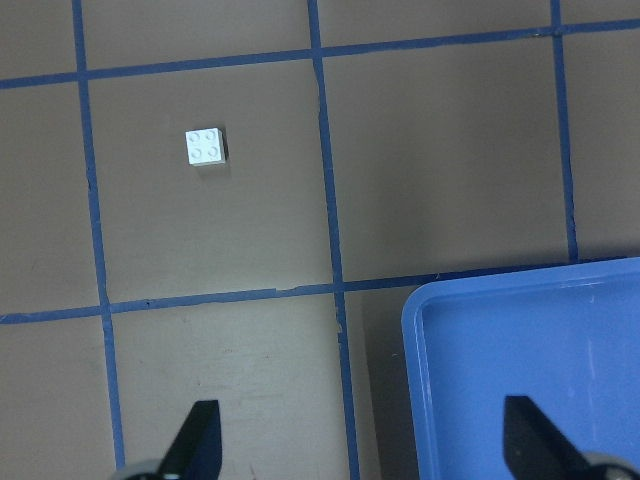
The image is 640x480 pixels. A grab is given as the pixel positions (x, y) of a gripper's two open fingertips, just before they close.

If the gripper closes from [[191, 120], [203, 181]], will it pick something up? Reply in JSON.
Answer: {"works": true}

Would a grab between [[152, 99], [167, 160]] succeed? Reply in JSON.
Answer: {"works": false, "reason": "misses"}

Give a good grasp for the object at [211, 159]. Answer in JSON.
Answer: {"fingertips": [[181, 151], [235, 146]]}

